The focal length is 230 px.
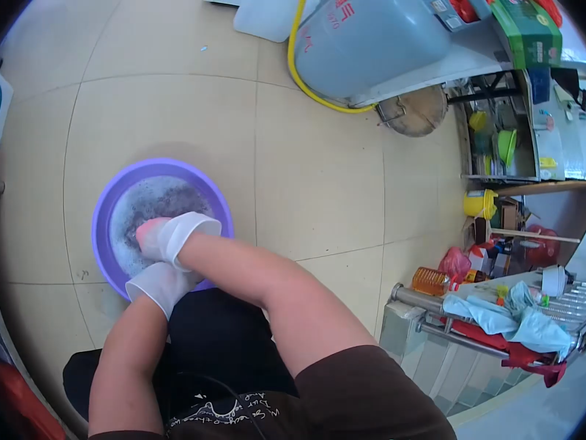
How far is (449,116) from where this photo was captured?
1.37m

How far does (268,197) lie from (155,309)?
50.3 cm

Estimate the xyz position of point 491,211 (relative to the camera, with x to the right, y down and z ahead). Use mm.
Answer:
(1755, -91, 1405)

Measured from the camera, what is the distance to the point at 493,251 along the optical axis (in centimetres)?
171.0

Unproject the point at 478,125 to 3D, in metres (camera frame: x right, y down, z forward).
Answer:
(1.774, -0.922, 1.464)

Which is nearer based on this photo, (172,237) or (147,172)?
(172,237)

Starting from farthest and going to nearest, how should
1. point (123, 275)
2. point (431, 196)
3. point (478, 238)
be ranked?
point (478, 238)
point (431, 196)
point (123, 275)

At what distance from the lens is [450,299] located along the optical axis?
725 mm

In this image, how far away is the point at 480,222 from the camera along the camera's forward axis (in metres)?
1.49

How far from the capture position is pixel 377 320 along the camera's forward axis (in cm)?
101.7

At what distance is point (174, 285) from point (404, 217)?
3.533 feet

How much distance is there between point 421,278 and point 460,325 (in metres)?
0.40

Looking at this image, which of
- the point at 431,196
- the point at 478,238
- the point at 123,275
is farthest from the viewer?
the point at 478,238

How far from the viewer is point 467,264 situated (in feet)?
4.30

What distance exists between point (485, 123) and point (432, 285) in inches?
63.95

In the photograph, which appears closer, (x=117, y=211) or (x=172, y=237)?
(x=172, y=237)

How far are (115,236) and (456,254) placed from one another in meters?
1.84

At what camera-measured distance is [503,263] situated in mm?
1720

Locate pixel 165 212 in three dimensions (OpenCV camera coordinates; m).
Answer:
(-0.310, -0.019, 0.482)

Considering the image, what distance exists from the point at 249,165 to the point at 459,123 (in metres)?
1.91

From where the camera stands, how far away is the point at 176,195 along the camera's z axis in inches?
19.44

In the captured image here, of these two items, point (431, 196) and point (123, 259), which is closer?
point (123, 259)

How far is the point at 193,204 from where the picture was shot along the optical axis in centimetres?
50.7
